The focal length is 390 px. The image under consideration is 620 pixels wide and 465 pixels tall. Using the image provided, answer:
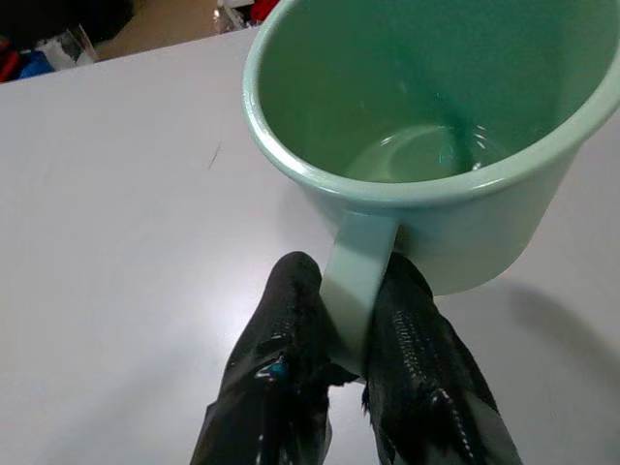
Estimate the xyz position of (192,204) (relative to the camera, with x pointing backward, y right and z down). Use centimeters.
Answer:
(-29.6, -8.8, -1.8)

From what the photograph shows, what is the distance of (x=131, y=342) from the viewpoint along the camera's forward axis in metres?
0.241

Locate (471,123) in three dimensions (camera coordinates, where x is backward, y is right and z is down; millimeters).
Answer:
(-153, 63, -41)

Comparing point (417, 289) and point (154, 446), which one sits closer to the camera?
point (417, 289)

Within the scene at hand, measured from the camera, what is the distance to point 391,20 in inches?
5.10

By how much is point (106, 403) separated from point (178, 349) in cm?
5.0

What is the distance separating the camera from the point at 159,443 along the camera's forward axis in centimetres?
20.5

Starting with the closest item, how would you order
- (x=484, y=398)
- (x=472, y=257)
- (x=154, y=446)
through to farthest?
1. (x=484, y=398)
2. (x=472, y=257)
3. (x=154, y=446)

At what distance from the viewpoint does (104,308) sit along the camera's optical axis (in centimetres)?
26.1

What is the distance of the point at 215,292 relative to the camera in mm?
245

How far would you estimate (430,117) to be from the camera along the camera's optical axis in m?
0.158

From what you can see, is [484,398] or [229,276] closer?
[484,398]

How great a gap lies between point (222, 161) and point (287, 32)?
20.9cm

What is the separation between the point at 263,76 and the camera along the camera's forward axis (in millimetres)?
106

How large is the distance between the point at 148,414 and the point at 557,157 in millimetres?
227

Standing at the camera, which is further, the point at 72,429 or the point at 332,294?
the point at 72,429

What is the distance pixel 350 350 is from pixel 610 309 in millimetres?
178

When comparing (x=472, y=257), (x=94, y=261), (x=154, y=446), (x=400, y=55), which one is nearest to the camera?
(x=472, y=257)

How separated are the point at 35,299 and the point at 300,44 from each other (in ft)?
0.897

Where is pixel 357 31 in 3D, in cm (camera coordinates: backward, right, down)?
(-12.9, 1.6, -6.5)

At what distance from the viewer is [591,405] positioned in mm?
171

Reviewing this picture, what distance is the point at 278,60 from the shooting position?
0.370ft

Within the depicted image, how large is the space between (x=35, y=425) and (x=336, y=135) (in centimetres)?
23.8
